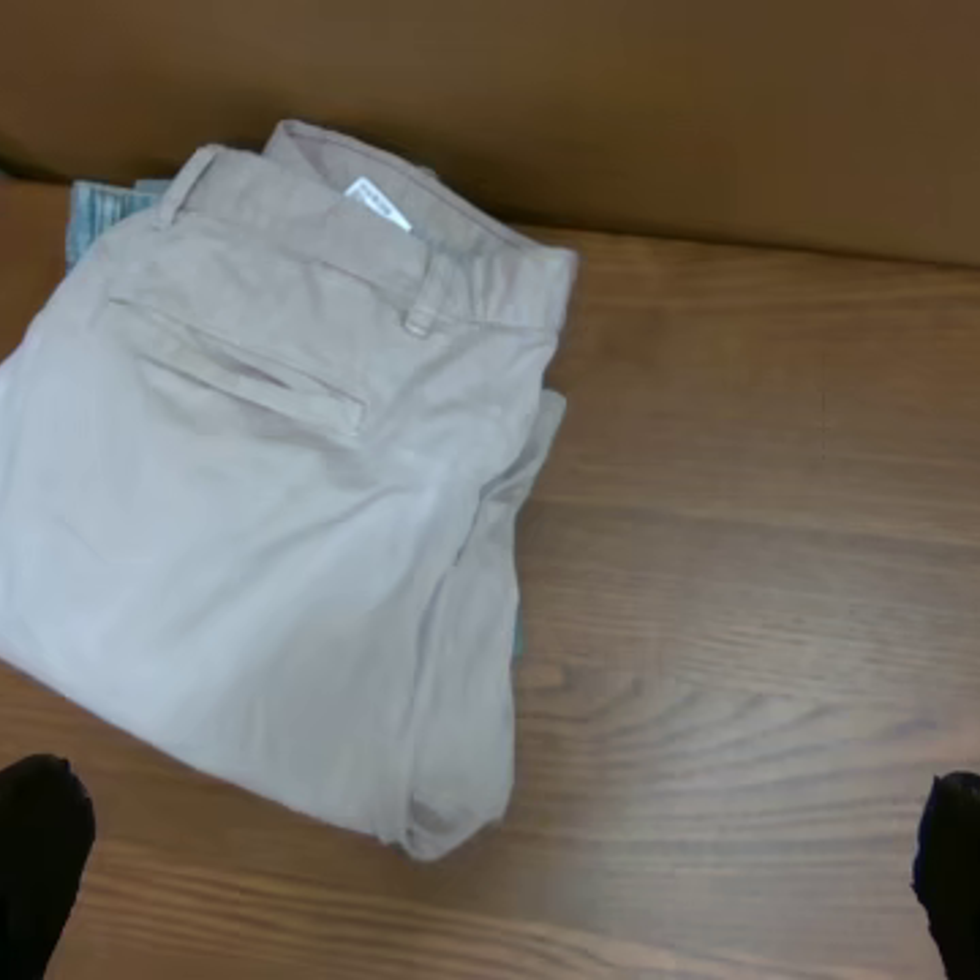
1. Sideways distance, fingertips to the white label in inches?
2.7 inches to the left
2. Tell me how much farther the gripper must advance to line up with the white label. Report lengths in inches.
15.5 inches
